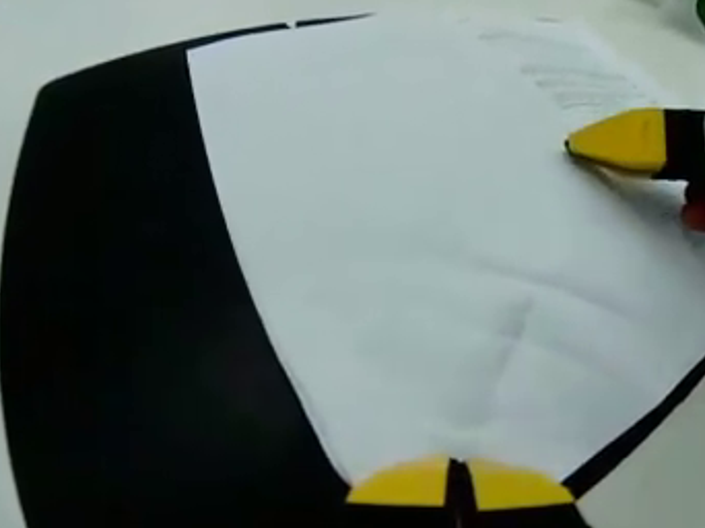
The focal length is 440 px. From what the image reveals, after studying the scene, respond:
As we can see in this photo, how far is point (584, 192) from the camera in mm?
190

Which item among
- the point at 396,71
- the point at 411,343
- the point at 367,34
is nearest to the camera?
the point at 411,343

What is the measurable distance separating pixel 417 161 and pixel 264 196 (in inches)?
2.80

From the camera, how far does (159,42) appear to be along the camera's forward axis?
0.843ft

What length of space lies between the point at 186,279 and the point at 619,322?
0.168 metres

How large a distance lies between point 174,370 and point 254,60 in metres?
0.188

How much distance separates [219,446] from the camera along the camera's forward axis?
0.121m

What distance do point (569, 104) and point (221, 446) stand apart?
0.267m

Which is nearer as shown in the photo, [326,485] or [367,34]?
[326,485]

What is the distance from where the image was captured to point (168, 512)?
107 millimetres

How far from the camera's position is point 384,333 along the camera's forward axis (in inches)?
5.68

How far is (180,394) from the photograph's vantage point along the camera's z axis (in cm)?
12.9

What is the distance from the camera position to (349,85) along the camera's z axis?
22.8 centimetres

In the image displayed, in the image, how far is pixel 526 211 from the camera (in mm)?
180

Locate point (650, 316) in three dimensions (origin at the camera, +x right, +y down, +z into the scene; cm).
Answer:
(12.2, 2.3, 14.9)

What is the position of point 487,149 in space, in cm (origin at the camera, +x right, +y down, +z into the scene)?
(6.6, -5.8, 20.4)

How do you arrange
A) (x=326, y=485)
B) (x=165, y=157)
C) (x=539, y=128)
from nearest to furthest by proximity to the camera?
(x=326, y=485) < (x=165, y=157) < (x=539, y=128)

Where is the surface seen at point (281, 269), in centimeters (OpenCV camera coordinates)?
(-2.6, 0.2, 15.7)

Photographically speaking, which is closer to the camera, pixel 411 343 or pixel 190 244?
pixel 411 343

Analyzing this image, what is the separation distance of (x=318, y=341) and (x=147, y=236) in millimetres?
84

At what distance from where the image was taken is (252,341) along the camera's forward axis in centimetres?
14.2

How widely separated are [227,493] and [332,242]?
0.097 meters

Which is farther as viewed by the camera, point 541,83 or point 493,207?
point 541,83
